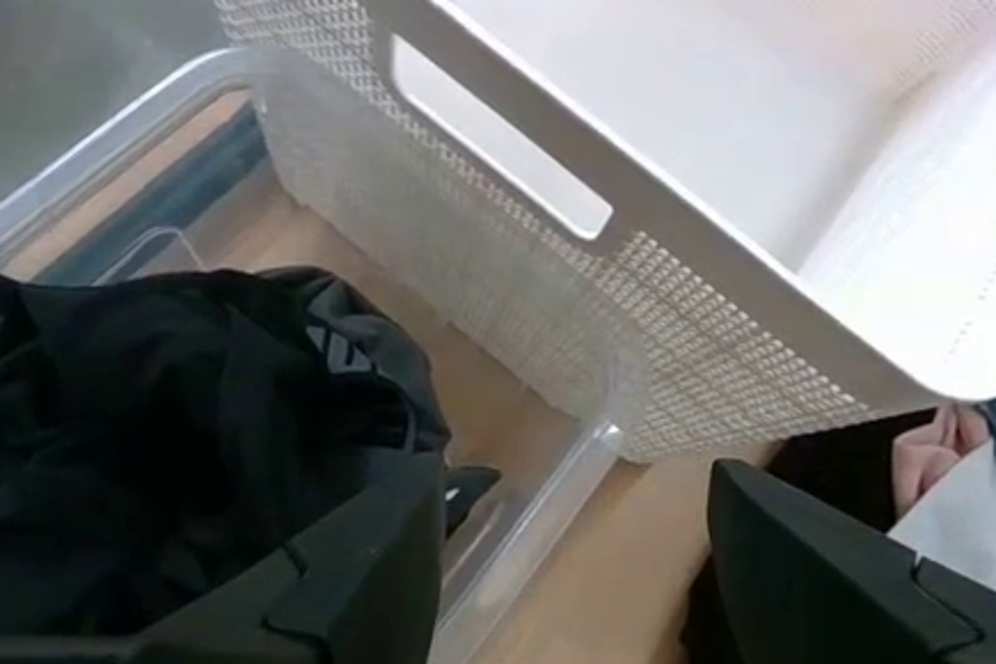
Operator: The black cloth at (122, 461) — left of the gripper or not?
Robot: yep
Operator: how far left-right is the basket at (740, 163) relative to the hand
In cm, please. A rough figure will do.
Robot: right by 13
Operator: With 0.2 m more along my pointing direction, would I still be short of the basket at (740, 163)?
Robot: yep
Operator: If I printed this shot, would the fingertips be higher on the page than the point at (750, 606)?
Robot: yep
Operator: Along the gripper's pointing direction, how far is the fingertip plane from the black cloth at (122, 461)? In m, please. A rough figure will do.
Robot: 0.08
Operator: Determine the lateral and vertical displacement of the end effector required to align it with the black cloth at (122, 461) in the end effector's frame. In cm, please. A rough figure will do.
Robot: left by 11, down by 3
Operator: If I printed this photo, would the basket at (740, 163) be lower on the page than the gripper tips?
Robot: nope
